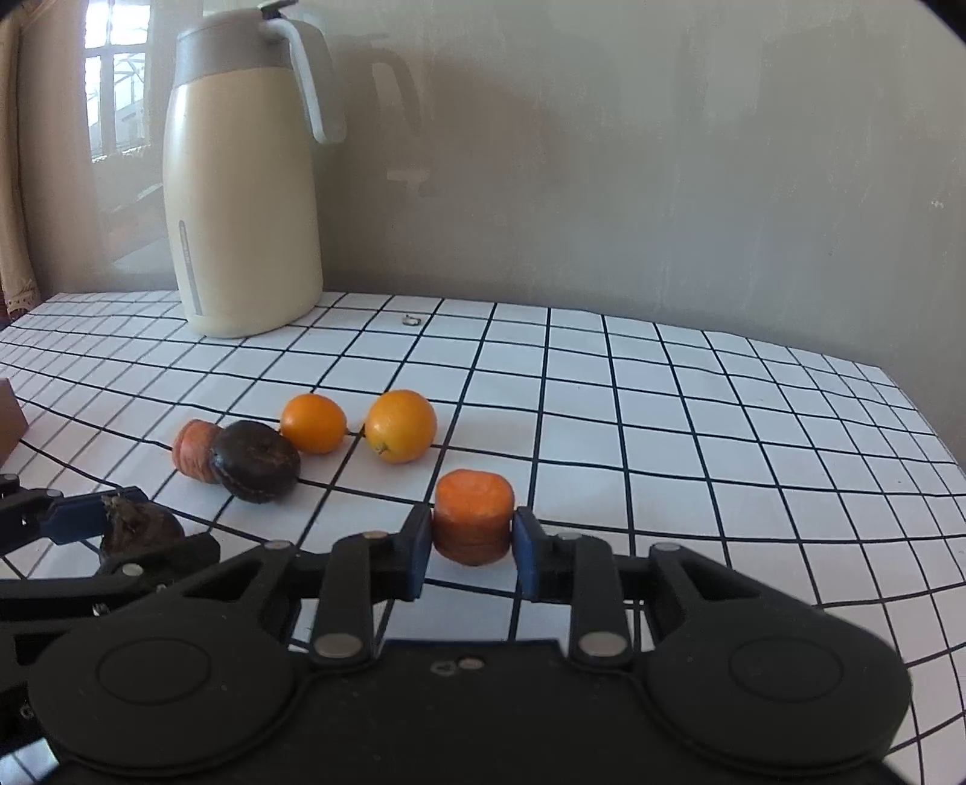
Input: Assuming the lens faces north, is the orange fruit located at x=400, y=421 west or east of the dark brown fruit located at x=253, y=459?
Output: East
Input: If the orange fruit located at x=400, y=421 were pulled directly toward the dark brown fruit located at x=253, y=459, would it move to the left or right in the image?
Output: Left
